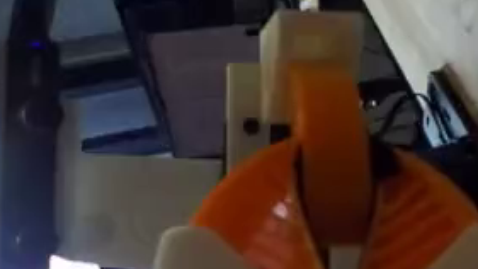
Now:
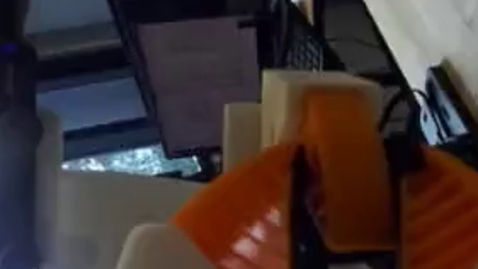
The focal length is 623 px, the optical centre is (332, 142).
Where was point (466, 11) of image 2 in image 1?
[465, 16]
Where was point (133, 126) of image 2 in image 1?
[144, 136]
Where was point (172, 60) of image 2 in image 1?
[181, 68]
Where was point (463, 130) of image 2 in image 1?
[464, 132]
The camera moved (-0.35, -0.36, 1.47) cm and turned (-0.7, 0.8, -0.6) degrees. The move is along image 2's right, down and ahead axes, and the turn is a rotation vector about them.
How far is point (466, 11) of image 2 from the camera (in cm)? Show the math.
In image 1: (465, 16)
Lens distortion: small
With the camera's turn undone = (465, 16) rotated by (0.7, -0.8, 0.6) degrees = (458, 10)
Shift in x = 458 - 466 = -8 px, too small to triangulate
Depth by eye ~ 44.1 cm
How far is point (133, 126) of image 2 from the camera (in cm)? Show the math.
In image 1: (144, 136)
Lens distortion: small
With the camera's turn undone = (144, 136) rotated by (0.7, -0.8, 0.6) degrees = (135, 126)
Shift in x = 135 - 133 = 2 px, too small to triangulate
Depth by eye ~ 312.0 cm
